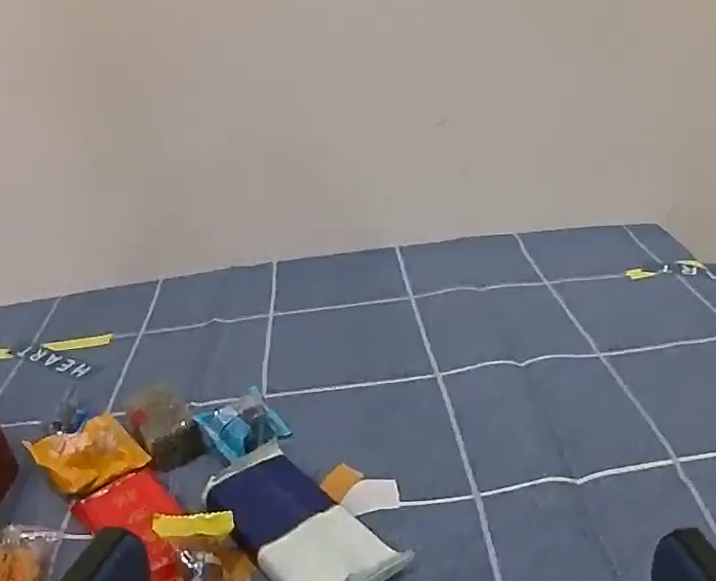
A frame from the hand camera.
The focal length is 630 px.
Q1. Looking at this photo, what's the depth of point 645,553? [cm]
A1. The depth is 27.7 cm.

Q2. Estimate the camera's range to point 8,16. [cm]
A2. That's 54.0 cm.

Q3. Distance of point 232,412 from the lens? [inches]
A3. Maybe 15.3 in.

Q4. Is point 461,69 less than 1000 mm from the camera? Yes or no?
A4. Yes

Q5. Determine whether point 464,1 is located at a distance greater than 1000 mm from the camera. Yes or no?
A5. No

